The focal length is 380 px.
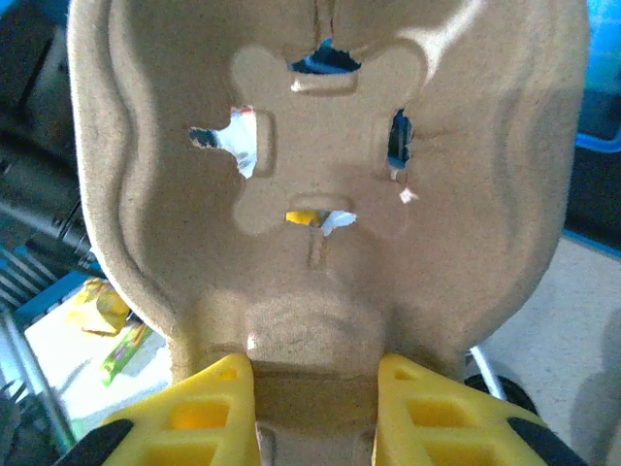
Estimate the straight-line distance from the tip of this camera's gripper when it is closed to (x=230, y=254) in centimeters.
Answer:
3.7

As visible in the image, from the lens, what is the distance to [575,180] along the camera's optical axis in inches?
22.00

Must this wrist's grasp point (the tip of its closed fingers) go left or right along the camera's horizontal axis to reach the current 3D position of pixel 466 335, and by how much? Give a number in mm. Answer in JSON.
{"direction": "right", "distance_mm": 34}

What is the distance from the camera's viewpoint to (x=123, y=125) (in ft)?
0.241

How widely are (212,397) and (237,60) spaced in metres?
0.075

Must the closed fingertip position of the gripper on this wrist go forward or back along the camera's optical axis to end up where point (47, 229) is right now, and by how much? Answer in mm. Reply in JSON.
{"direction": "forward", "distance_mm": 127}

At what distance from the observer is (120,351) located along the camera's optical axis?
578 millimetres

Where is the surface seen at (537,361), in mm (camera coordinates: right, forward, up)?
(289, 484, -160)

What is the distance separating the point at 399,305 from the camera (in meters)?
0.091

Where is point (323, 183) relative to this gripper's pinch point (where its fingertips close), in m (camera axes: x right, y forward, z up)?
(0.002, 0.009, 0.049)

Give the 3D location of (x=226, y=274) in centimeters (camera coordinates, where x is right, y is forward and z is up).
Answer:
(-2.1, 9.2, -0.9)

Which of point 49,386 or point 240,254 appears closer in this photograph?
point 240,254

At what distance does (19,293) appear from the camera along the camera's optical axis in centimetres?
70.5

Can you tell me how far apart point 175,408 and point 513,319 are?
555 millimetres

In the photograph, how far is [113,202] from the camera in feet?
0.253

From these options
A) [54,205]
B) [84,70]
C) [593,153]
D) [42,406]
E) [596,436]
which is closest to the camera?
[84,70]

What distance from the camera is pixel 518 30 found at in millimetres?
71

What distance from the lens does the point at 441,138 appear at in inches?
3.45

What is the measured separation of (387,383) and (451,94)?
6.4 cm

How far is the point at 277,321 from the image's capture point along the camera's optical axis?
0.278 ft

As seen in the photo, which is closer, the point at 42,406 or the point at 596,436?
the point at 596,436

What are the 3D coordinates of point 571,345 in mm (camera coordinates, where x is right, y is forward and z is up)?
(338, 489, -141)

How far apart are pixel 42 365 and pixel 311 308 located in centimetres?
70.8

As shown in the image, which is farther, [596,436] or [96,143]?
[596,436]

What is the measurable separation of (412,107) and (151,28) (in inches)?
2.34

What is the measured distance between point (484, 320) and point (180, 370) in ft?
0.233

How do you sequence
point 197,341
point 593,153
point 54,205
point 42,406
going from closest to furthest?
point 197,341 → point 54,205 → point 593,153 → point 42,406
